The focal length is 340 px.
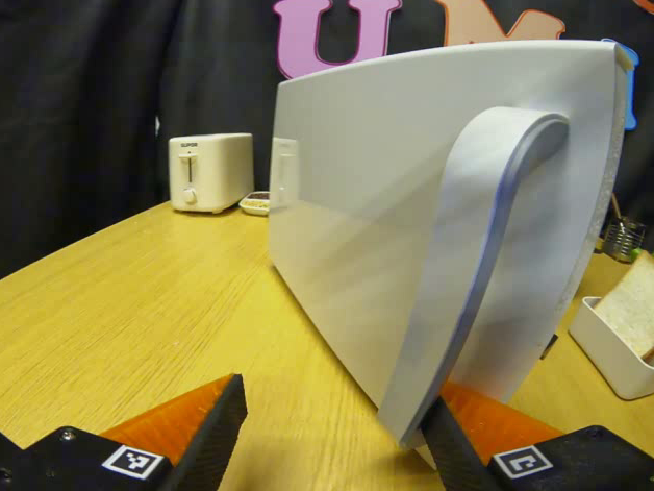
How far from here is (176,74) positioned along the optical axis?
0.677 metres

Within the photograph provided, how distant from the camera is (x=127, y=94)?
0.576 m

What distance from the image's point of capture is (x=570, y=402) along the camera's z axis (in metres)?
0.171

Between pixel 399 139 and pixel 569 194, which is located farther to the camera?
pixel 399 139

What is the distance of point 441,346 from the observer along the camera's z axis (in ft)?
0.303

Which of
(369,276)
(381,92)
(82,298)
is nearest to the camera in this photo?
(381,92)

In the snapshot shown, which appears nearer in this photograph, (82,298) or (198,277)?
(82,298)

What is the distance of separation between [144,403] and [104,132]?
0.643 metres

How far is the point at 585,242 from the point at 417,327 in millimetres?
62

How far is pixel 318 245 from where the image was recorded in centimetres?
22.8

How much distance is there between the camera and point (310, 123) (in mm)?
228

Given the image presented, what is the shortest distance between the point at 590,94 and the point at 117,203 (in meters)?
0.788

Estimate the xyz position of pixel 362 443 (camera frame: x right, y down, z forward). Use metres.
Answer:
(0.020, 0.128, 0.158)

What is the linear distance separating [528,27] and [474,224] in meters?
0.801

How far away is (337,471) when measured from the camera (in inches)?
5.40

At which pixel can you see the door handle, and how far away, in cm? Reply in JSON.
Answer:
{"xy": [471, 266], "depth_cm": 8.1}

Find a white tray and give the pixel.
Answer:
(615, 359)

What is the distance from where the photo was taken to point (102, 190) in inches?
22.80

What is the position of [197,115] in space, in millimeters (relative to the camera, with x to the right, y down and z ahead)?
(-325, -368, 728)
